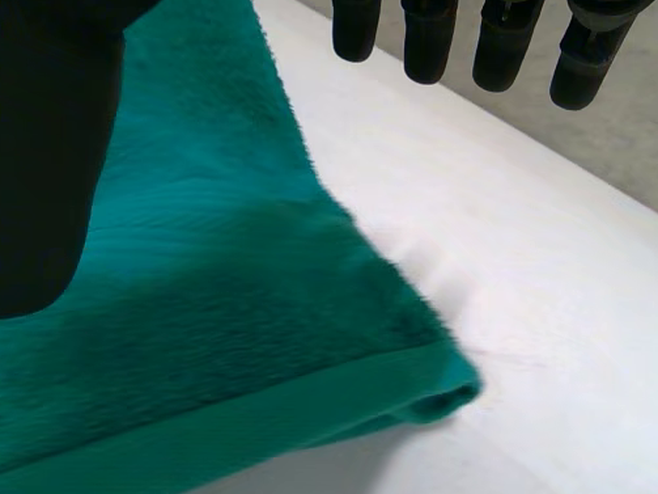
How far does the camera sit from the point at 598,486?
20.3 cm

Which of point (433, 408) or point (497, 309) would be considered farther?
point (497, 309)

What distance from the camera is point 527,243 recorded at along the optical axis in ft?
1.199

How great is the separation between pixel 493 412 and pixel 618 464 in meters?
0.063

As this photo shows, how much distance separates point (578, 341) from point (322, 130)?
218mm

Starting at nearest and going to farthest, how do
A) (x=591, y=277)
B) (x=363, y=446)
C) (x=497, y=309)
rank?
(x=363, y=446), (x=497, y=309), (x=591, y=277)

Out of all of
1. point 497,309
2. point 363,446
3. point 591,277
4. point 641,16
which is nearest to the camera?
point 363,446

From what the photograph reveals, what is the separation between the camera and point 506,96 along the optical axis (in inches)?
26.36

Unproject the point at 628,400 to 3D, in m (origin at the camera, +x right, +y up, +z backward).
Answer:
(0.154, -0.079, -0.259)

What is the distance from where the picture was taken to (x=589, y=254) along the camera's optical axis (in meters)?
0.400

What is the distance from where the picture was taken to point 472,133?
1.829 feet

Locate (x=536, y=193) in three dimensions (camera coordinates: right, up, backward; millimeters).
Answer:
(192, 49, -476)

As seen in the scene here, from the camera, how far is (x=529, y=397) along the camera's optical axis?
0.747 ft

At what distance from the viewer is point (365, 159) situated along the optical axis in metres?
0.366

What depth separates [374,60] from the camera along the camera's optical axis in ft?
2.111

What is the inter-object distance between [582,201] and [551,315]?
27.6 cm

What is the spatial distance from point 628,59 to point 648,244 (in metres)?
0.236

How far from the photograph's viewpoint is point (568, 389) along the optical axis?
9.62 inches

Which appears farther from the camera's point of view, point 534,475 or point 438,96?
point 438,96

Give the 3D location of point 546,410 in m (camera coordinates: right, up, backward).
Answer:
(0.097, -0.073, -0.225)

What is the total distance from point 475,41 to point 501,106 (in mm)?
90

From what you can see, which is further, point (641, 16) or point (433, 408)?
point (641, 16)

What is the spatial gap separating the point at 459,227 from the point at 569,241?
0.122 metres
